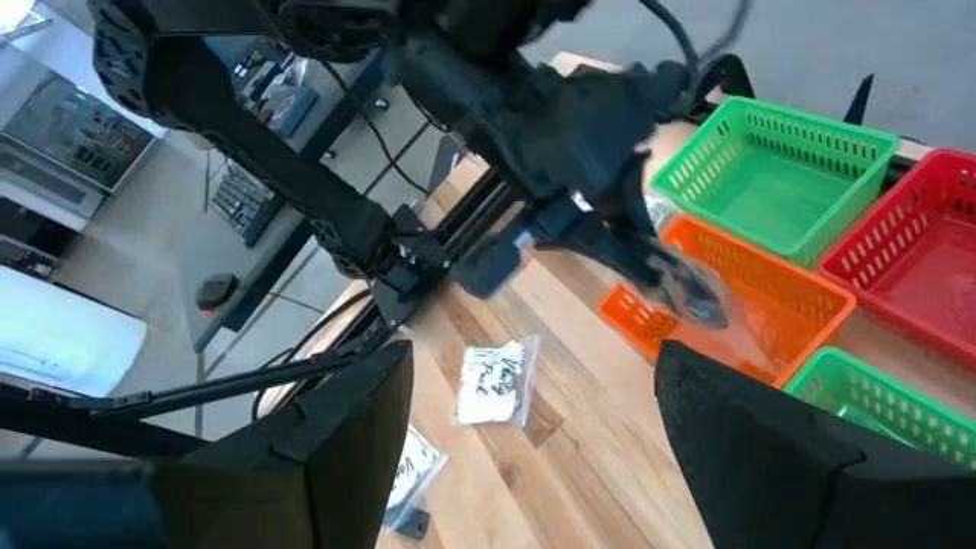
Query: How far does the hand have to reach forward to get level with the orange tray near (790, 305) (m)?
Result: 0.254 m
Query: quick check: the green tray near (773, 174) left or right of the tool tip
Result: right
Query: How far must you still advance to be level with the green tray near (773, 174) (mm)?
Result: 359 mm
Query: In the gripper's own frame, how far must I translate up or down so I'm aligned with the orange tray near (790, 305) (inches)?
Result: 3.9 in down
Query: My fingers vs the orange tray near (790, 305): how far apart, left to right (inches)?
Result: 8.8 in to the right
